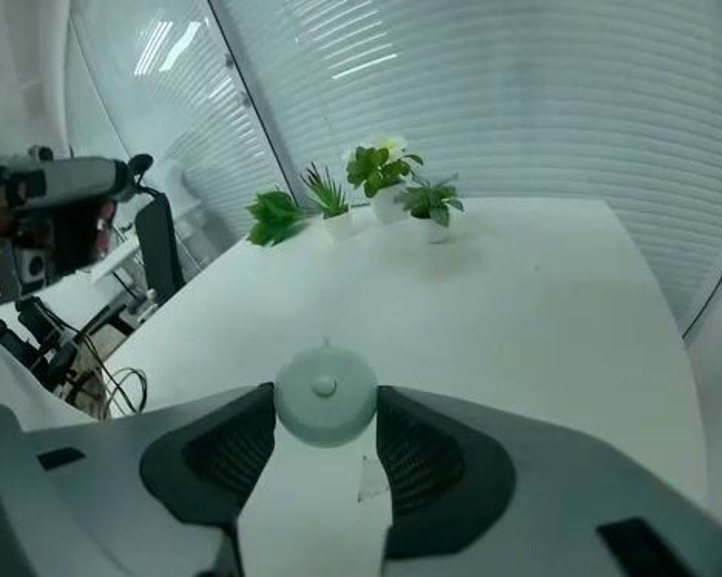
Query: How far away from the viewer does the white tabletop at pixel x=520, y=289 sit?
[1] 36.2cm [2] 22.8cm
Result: 2
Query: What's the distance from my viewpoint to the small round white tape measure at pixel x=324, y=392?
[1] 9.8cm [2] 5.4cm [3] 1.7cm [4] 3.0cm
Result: 1
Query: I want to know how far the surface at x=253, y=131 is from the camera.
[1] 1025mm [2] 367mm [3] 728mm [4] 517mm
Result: 4
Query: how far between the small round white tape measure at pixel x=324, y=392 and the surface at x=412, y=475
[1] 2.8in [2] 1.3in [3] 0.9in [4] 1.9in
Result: 4
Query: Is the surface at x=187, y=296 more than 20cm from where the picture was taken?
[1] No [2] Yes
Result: 2
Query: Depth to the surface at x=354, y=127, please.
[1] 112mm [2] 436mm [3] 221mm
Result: 2
